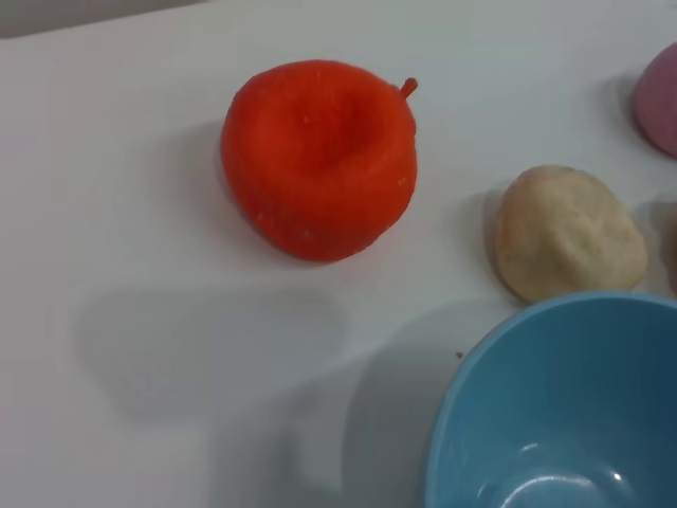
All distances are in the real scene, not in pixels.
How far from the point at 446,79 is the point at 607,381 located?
18.3cm

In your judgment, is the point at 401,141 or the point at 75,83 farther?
the point at 75,83

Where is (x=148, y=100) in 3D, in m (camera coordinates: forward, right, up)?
(0.304, -0.086, 0.074)

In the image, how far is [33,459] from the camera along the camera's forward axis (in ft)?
0.73

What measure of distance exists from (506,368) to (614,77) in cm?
23.0

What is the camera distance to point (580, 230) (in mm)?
267

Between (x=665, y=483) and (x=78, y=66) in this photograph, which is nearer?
(x=665, y=483)

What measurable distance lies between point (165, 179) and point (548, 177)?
0.548ft

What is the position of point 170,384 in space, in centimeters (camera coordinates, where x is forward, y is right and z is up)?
(24.3, -6.0, -4.8)

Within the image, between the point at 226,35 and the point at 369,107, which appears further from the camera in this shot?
the point at 226,35

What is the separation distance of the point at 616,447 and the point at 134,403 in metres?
0.18

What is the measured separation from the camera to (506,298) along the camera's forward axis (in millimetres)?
288

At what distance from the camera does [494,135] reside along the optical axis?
0.33m

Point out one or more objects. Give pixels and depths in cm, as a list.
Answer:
- small beige bun (569,232): 26.7 cm
- red-orange hollow fruit toy (317,157): 24.8 cm

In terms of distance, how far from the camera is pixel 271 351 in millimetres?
256

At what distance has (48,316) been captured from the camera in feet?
0.81

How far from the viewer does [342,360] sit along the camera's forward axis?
0.26 m

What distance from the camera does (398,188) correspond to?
0.820ft
